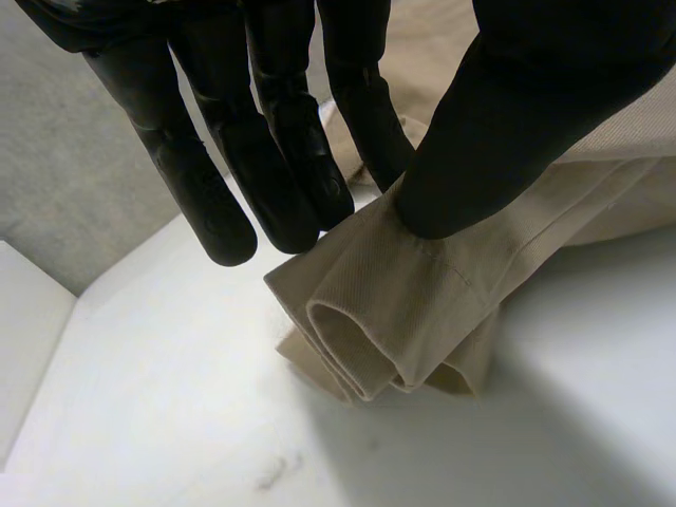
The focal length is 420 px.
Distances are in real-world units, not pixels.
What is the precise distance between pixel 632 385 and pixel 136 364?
35.7 centimetres

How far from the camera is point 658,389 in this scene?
14.6cm

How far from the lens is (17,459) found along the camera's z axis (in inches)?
14.21

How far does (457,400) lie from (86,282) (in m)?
0.685

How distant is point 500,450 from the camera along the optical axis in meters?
0.153

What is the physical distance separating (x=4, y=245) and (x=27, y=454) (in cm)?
38.3

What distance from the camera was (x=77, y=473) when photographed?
0.946ft

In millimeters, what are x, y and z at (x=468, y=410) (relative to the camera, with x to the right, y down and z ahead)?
(53, 63, 171)

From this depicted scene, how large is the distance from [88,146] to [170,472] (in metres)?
0.550

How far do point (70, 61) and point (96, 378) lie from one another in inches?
17.64

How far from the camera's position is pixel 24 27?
21.23 inches

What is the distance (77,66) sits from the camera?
1.877 ft

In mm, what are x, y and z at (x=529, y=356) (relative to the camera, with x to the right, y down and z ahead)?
(81, 42, 176)

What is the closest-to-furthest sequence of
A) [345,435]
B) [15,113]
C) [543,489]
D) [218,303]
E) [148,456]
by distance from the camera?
[543,489] < [345,435] < [148,456] < [218,303] < [15,113]

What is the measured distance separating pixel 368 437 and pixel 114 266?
62.4cm

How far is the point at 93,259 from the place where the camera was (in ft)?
2.206

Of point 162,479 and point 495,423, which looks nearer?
point 495,423

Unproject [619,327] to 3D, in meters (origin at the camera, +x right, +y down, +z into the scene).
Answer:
(0.115, 0.029, 0.169)

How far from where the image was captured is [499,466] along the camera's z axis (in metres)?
0.149

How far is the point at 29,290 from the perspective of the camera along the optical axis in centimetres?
57.9

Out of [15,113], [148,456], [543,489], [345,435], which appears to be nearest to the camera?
[543,489]

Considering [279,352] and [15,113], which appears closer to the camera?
[279,352]

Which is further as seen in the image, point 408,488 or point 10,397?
point 10,397
